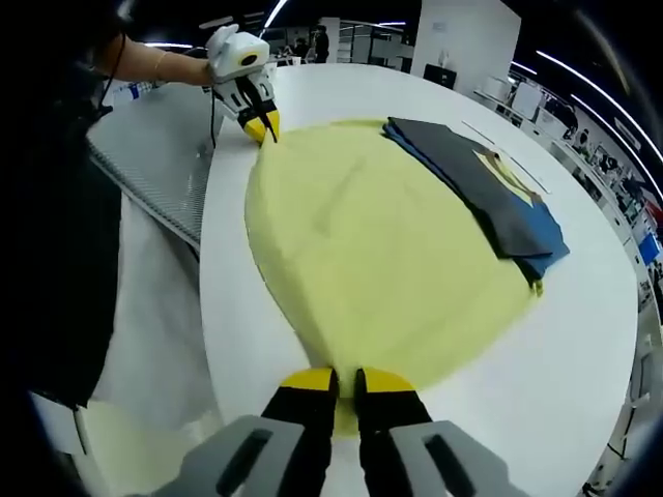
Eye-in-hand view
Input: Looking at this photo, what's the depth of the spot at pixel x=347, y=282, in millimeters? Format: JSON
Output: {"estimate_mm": 144}
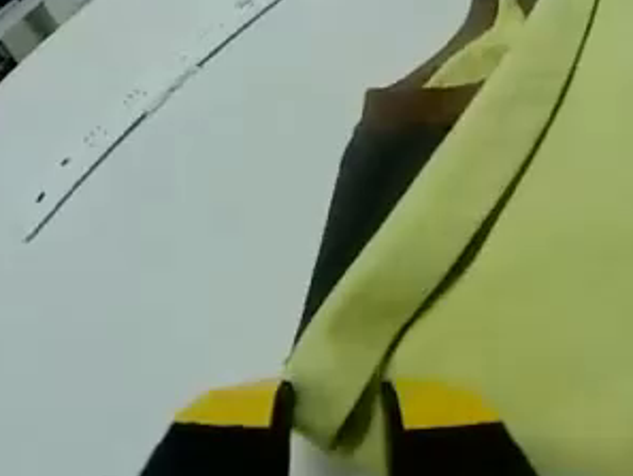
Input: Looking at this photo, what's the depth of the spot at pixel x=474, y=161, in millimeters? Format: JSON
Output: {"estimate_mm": 149}
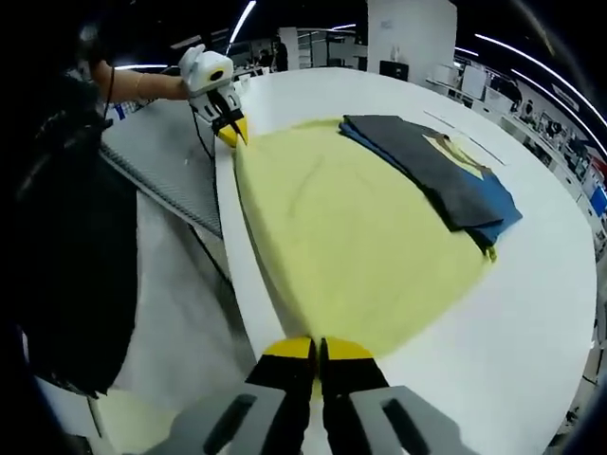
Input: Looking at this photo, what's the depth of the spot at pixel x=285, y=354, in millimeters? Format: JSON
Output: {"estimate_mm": 88}
